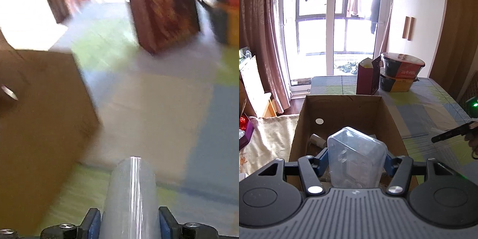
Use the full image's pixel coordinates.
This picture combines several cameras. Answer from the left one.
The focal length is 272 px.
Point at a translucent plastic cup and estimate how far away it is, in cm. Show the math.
Pixel: (131, 217)
Edge pixels: (101, 221), (159, 224)
Size in the image = sqrt((159 - 101)^2 + (224 - 221)^2) = 58 px
Physical size: about 2.6 cm
Depth = focal length * physical size / size in the image = 272 * 2.6 / 58 = 12.2 cm
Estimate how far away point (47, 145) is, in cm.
27.5
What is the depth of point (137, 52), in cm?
45.4
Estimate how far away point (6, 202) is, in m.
0.238
